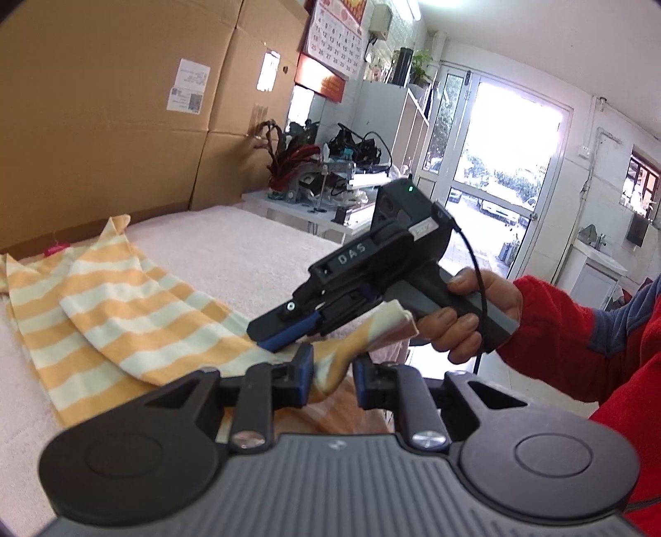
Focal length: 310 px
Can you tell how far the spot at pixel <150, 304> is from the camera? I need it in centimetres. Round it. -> 24
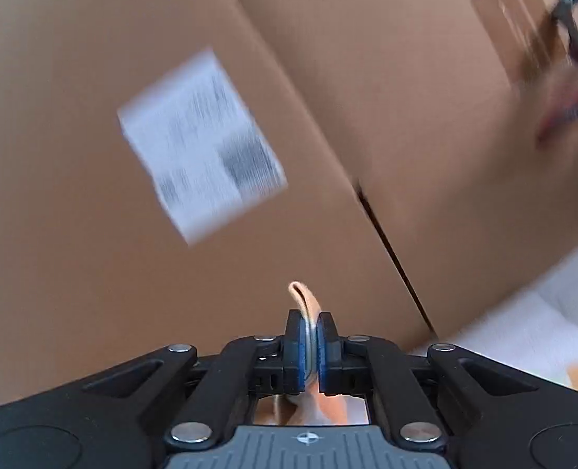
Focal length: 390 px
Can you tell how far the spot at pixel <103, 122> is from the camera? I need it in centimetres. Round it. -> 23
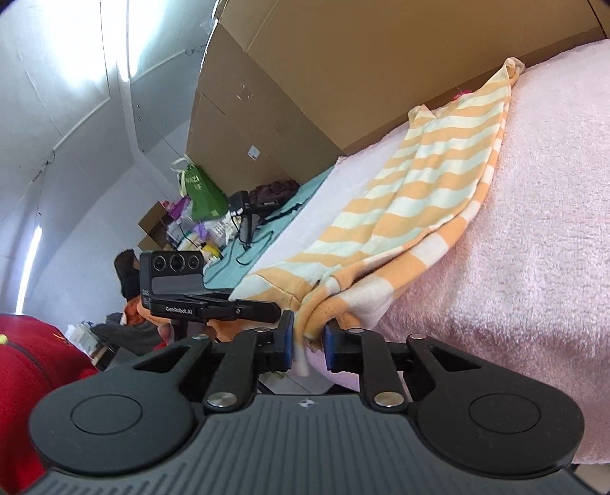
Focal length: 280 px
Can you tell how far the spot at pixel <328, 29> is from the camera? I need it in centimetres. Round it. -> 41
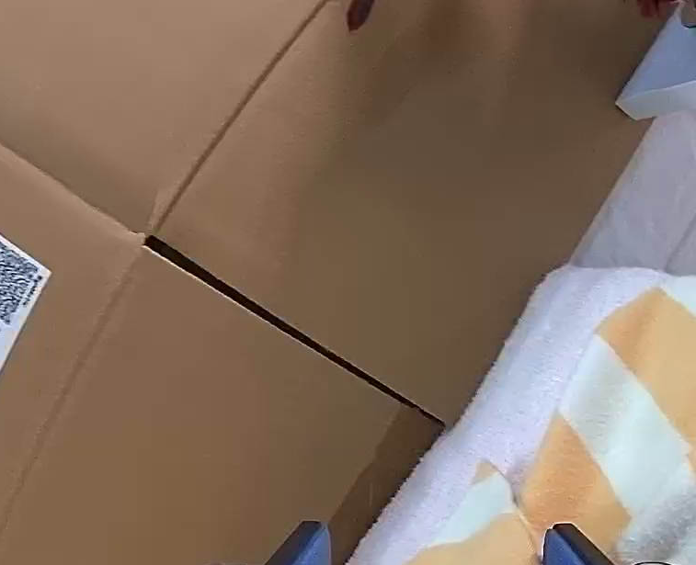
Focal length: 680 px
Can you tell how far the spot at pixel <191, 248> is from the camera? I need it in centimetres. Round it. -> 28
